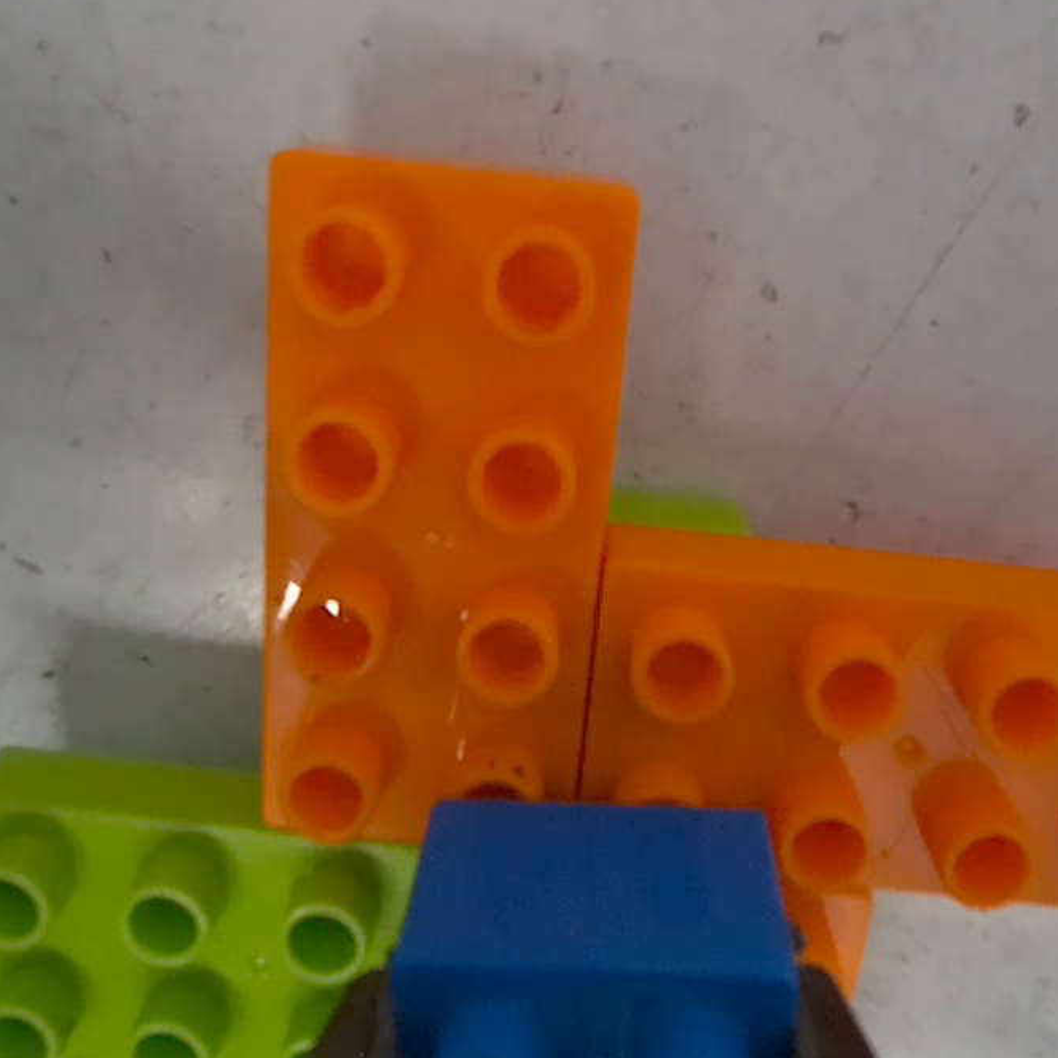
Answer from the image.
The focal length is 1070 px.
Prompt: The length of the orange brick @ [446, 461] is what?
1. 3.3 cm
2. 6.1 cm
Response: 2. 6.1 cm

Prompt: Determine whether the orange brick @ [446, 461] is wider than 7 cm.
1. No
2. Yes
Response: 1. No

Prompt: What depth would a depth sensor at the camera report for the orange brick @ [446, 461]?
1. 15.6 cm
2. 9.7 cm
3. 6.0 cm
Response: 2. 9.7 cm

